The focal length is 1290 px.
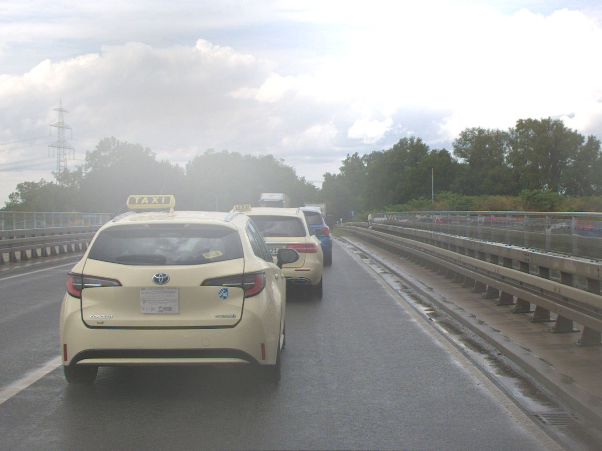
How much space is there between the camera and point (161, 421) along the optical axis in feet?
30.0

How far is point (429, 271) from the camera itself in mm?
27342

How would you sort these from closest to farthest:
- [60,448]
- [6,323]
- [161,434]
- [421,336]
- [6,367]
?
[60,448] < [161,434] < [6,367] < [421,336] < [6,323]

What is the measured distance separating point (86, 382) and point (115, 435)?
5.33ft

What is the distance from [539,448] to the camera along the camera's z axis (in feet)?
26.0

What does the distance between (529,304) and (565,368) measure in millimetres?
5590

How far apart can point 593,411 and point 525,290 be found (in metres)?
6.38

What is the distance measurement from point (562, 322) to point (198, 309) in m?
6.54

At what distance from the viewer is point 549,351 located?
40.8ft

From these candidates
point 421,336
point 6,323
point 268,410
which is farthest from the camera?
point 6,323

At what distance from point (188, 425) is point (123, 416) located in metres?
0.60

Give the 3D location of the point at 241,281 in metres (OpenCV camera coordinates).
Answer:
(-0.45, 0.42, 9.69)

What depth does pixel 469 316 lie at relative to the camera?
16578 millimetres

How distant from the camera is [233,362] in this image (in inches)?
380

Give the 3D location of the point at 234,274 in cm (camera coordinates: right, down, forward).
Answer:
(-50, 36, 968)

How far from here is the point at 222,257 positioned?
34.8 ft

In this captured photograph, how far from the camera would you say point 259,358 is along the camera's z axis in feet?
31.7

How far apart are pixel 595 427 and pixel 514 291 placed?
7.17 m

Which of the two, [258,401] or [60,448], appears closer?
[60,448]

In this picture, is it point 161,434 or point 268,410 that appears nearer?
point 161,434

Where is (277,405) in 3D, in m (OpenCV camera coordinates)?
(-0.18, 1.35, 9.69)

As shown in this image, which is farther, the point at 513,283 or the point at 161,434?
the point at 513,283

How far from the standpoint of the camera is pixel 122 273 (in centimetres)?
966
